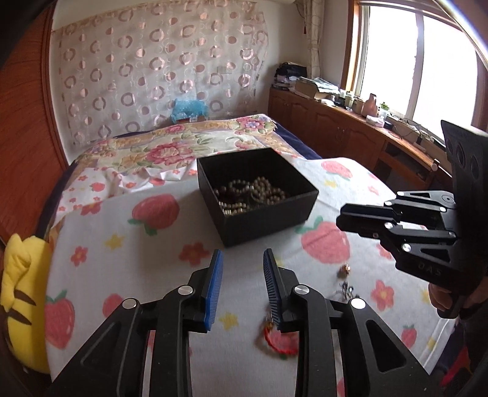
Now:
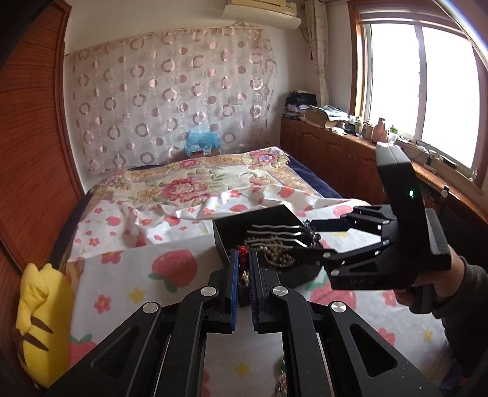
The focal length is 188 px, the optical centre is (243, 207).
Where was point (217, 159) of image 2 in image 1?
[203, 125]
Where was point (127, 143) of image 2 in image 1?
[112, 113]
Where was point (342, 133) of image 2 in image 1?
[332, 105]
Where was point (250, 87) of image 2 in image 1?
[240, 57]
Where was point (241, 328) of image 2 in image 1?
[226, 271]
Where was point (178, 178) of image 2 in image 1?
[163, 143]
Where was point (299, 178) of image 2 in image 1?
[286, 144]
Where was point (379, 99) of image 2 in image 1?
[372, 75]
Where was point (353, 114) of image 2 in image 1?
[344, 89]
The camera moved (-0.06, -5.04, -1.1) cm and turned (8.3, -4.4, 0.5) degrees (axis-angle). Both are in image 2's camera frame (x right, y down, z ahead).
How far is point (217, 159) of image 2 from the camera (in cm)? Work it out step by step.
Same point in image 1: (203, 125)
Lens distortion: too large to triangulate
Depth: about 131.5 cm
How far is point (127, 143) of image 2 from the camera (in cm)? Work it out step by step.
Same point in image 1: (112, 113)
Lens distortion: too large to triangulate
Depth: about 159.4 cm
